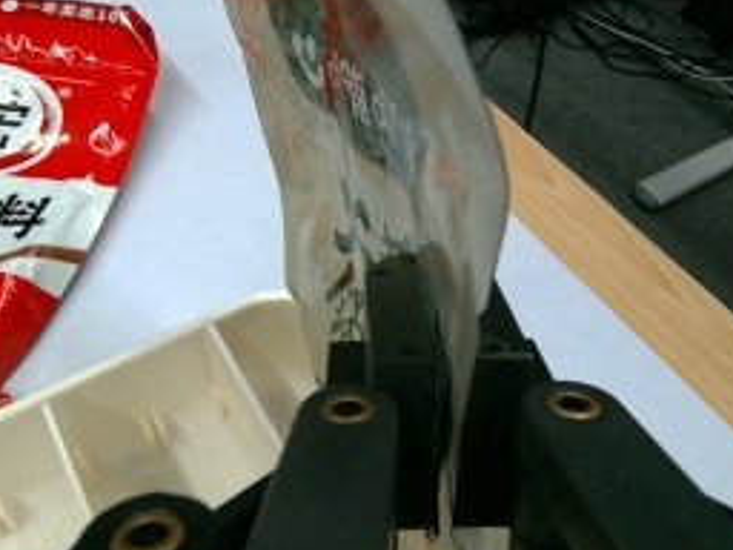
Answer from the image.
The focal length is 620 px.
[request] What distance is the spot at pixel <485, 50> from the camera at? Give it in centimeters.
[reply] It's about 158.0 centimeters away.
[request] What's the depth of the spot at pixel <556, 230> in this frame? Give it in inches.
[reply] It's 13.0 inches away.
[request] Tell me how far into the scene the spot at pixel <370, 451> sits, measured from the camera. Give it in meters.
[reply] Close to 0.063 meters.
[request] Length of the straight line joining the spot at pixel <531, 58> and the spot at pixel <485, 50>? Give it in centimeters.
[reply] Just about 12.3 centimeters.
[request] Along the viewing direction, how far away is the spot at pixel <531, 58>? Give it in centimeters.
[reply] Close to 159.3 centimeters.
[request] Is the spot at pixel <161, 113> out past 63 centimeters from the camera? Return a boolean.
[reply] False
